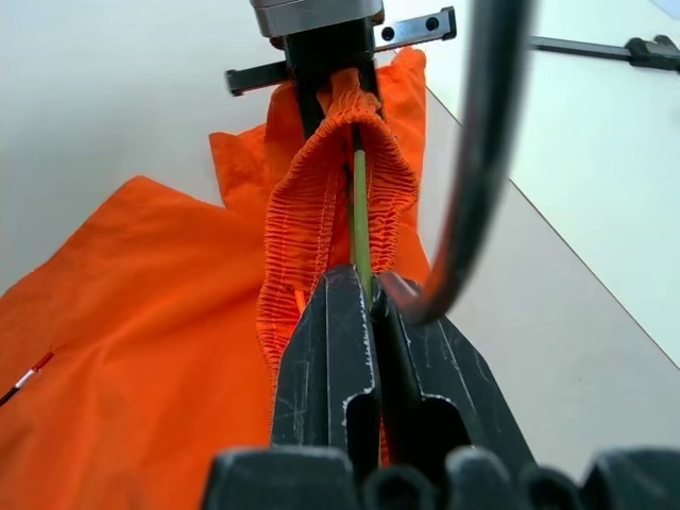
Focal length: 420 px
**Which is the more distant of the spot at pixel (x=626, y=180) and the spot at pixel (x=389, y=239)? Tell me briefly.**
The spot at pixel (x=626, y=180).

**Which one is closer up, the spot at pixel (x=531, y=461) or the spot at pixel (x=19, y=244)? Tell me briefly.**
The spot at pixel (x=531, y=461) is nearer the lens.

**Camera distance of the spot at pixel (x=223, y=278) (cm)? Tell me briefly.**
It's 27 centimeters away.

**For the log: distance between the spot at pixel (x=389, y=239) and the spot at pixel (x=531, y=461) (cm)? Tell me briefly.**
Around 9 centimeters, point to point.

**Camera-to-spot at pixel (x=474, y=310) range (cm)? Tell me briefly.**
It's 30 centimeters away.

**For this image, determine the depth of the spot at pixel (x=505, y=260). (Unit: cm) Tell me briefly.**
The spot at pixel (x=505, y=260) sits about 33 centimeters away.

